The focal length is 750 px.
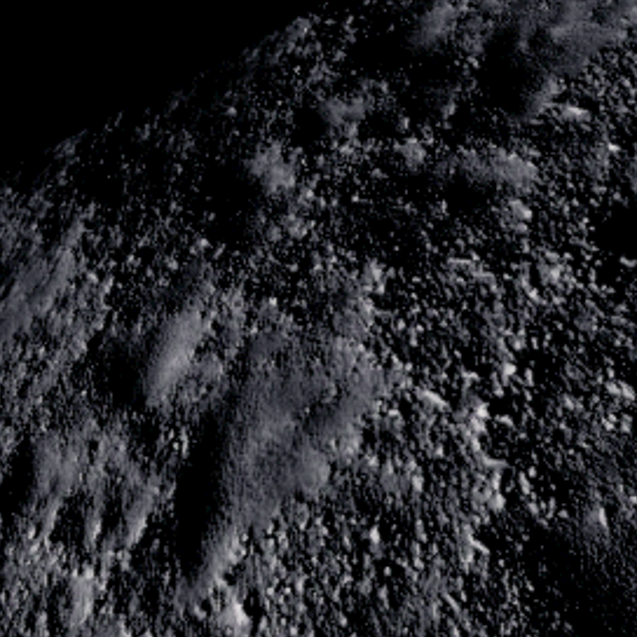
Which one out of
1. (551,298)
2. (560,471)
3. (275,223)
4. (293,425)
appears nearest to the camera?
(560,471)

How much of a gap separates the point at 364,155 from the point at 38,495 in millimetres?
3823

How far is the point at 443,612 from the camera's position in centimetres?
359

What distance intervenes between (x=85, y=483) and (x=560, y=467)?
346 centimetres

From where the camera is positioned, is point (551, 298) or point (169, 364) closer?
point (551, 298)

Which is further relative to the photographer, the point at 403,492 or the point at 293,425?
the point at 293,425

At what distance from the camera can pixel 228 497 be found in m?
4.71

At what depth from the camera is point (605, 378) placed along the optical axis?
3.97 meters

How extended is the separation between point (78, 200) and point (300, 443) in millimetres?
5103

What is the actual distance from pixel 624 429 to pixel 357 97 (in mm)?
4535

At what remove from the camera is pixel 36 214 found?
28.8ft

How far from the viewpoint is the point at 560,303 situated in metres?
4.42

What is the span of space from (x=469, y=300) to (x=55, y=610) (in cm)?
334

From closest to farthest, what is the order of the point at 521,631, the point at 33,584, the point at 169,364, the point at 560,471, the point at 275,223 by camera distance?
the point at 521,631 → the point at 560,471 → the point at 33,584 → the point at 169,364 → the point at 275,223

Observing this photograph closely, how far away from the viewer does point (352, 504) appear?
422 cm

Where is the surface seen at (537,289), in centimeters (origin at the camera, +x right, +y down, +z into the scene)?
(132, -18, 457)

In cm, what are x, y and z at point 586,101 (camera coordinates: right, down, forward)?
(196, -159, 549)

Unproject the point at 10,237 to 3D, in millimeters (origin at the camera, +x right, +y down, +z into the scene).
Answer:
(-3627, -957, 8706)

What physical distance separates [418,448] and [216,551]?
1357 millimetres

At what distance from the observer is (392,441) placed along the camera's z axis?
4368mm

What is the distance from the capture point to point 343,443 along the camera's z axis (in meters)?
4.53

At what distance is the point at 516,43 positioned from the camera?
646 cm

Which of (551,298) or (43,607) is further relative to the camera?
(43,607)
